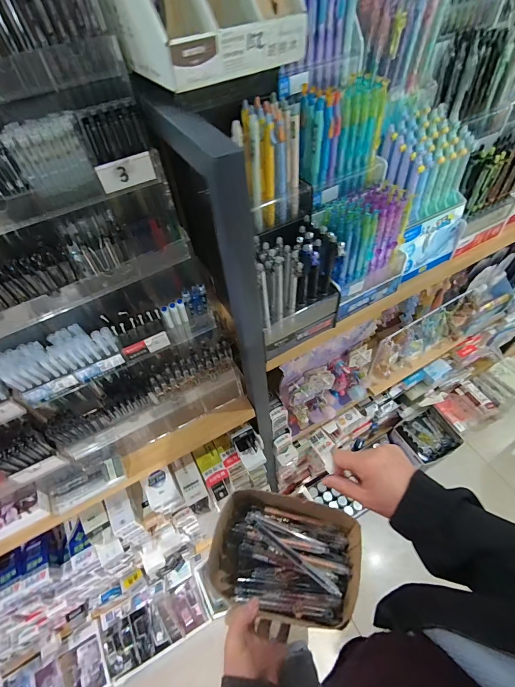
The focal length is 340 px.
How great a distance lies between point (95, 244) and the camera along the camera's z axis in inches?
15.90

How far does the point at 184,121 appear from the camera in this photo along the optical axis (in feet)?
1.055

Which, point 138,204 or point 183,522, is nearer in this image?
point 138,204

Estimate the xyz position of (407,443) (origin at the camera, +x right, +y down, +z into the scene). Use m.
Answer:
(0.579, 0.385, 1.300)

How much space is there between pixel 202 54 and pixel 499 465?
1.711 metres

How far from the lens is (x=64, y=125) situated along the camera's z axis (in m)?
0.349

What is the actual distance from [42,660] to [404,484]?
52.14 inches

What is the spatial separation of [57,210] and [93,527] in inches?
21.91

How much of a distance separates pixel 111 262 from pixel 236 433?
39.8 cm

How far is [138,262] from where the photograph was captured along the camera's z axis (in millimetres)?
444

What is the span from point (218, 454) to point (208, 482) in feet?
0.186

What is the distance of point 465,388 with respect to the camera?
4.847 ft

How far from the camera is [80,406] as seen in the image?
1.698 feet

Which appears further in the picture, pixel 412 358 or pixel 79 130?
pixel 412 358

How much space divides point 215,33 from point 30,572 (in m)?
0.875

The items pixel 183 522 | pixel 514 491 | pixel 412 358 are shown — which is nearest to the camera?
pixel 183 522

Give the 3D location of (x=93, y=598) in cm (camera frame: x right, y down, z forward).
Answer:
(-48.1, 74.6, 98.9)

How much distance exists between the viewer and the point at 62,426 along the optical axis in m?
0.482

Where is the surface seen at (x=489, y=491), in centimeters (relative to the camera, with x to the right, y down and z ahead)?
(93.1, 59.6, 135.6)

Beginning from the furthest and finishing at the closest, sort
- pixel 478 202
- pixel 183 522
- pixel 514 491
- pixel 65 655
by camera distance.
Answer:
1. pixel 514 491
2. pixel 65 655
3. pixel 183 522
4. pixel 478 202

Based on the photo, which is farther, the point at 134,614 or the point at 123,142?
the point at 134,614

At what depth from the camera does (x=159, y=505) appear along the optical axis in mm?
641

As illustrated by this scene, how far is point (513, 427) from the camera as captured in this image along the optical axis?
147.7 centimetres
